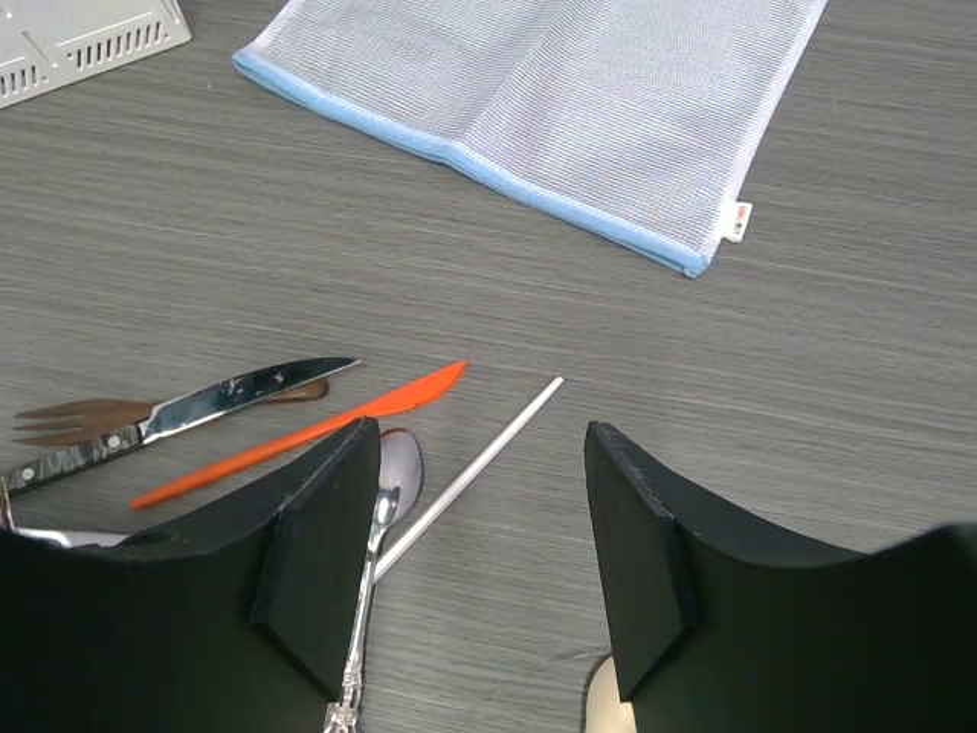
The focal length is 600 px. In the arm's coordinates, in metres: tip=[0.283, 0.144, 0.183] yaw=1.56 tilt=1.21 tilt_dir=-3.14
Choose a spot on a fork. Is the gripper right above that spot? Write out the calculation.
Fork: at (80, 420)
Going straight down, the gripper lands at: (496, 507)
Error right in the image ≈ -0.223 m
Error up in the image ≈ 0.043 m
Image right, in the arm's axes = (cos(yaw), sin(yaw)) = (cos(1.56), sin(1.56)) = (0.011, 1.000)
Image up, in the arm's axes = (-sin(yaw), cos(yaw)) = (-1.000, 0.011)
Move = error right · image right + error up · image up = -0.223 · (0.011, 1.000) + 0.043 · (-1.000, 0.011) = (-0.045, -0.223) m
New position = tip + move = (0.283, 0.144) + (-0.045, -0.223) = (0.238, -0.079) m
Distance to move = √((-0.045)² + (-0.223)²) = 0.227 m
Lined up (within 0.02 m)? 0.227 ≥ 0.02, so no
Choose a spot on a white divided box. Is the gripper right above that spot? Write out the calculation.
White divided box: at (55, 41)
Going straight down, the gripper lands at: (496, 507)
Error right in the image ≈ -0.266 m
Error up in the image ≈ 0.269 m
Image right, in the arm's axes = (cos(yaw), sin(yaw)) = (cos(1.56), sin(1.56)) = (0.011, 1.000)
Image up, in the arm's axes = (-sin(yaw), cos(yaw)) = (-1.000, 0.011)
Move = error right · image right + error up · image up = -0.266 · (0.011, 1.000) + 0.269 · (-1.000, 0.011) = (-0.272, -0.263) m
New position = tip + move = (0.283, 0.144) + (-0.272, -0.263) = (0.011, -0.119) m
Distance to move = √((-0.272)² + (-0.263)²) = 0.378 m
Lined up (within 0.02 m)? 0.378 ≥ 0.02, so no
